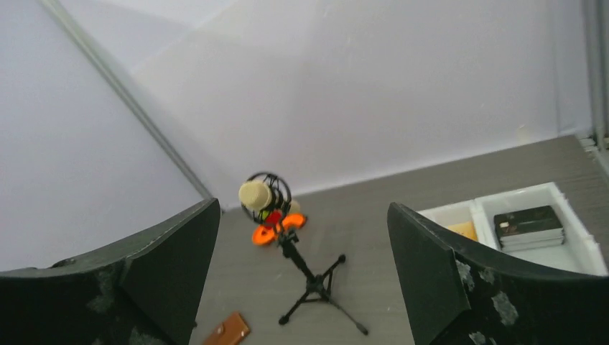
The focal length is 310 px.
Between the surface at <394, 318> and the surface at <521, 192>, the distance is 304 millimetres.
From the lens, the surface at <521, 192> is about 522 millimetres away.
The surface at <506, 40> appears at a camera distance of 626 millimetres.
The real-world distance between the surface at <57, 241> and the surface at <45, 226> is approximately 48 millimetres.
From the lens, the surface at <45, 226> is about 812 millimetres away.
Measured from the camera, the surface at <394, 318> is 536 millimetres away.
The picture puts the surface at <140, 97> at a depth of 1056 millimetres.
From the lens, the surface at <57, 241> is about 827 millimetres away.
